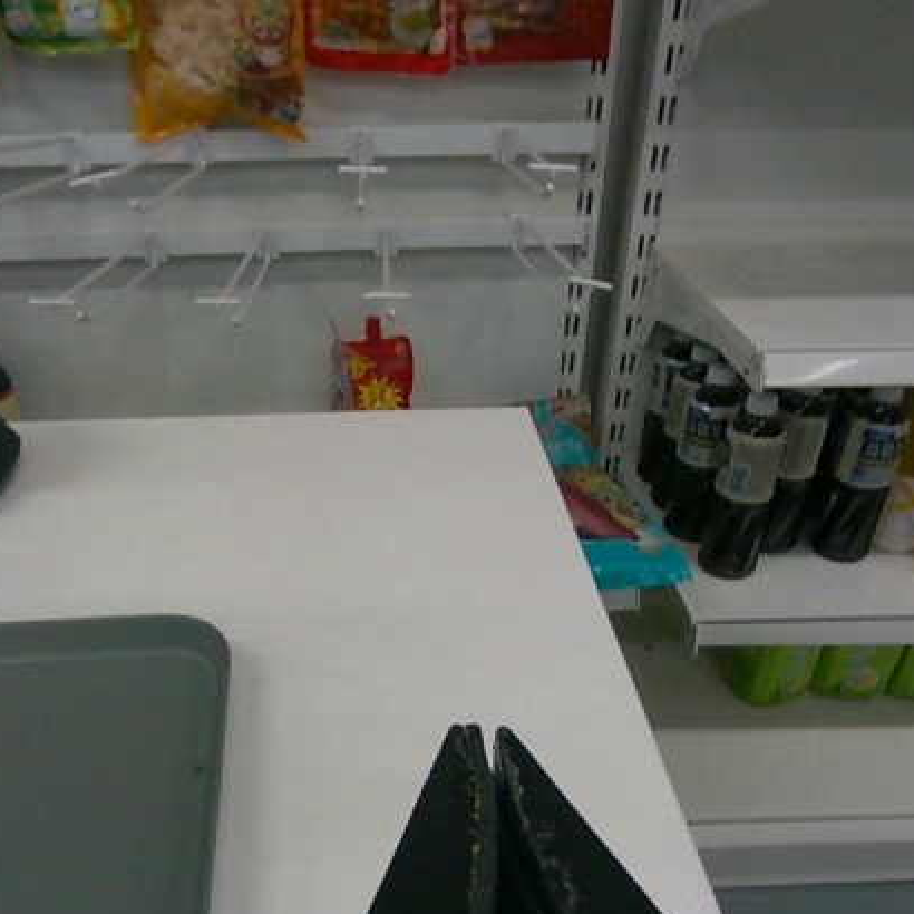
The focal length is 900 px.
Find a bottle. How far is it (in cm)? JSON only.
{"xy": [863, 469], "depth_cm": 94.9}
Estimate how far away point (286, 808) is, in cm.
35.6
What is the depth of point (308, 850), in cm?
33.9
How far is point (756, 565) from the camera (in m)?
0.995
